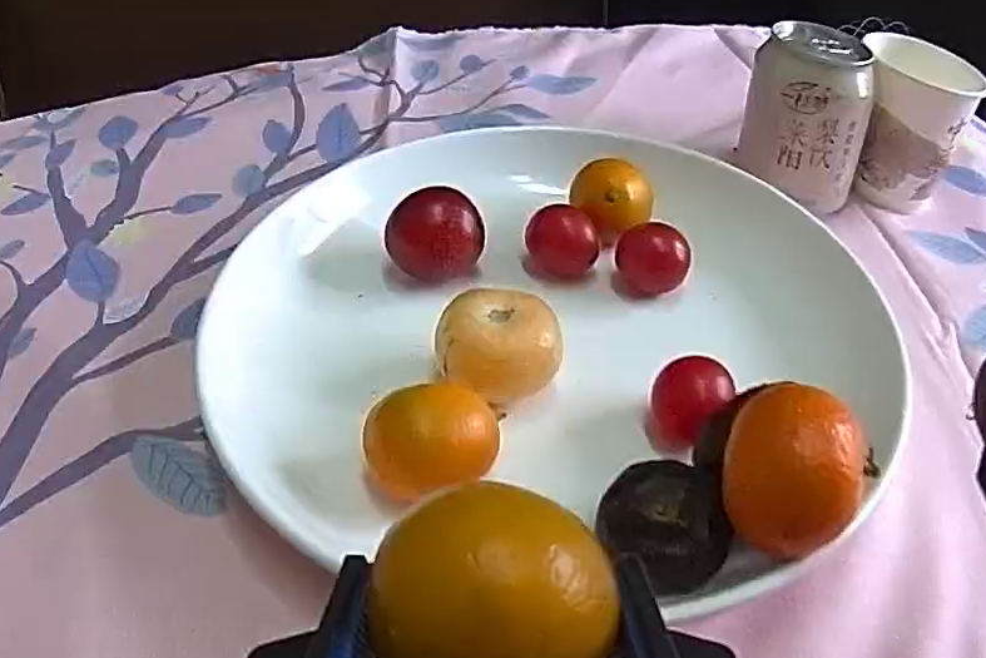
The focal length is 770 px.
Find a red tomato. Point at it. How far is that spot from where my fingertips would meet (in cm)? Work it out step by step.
Where the fingertips would meet: pixel (486, 591), depth ≈ 13.1 cm
Red tomato: pixel (690, 386), depth ≈ 24.6 cm
Forward = object depth - fingertip depth = 24.6 - 13.1 = 11.5 cm
Right of the fingertips ≈ 6.6 cm
Down from the fingertips ≈ -3.6 cm
Distance = √(forward² + right² + down²) = √(11.5² + 6.6² + (-3.6)²) = 13.7 cm
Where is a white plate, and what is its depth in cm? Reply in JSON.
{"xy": [308, 325], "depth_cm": 29.5}
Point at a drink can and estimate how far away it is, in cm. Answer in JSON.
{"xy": [809, 104], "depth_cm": 32.5}
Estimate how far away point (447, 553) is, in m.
0.099
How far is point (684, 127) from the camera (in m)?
0.428
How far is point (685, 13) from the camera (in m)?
0.978
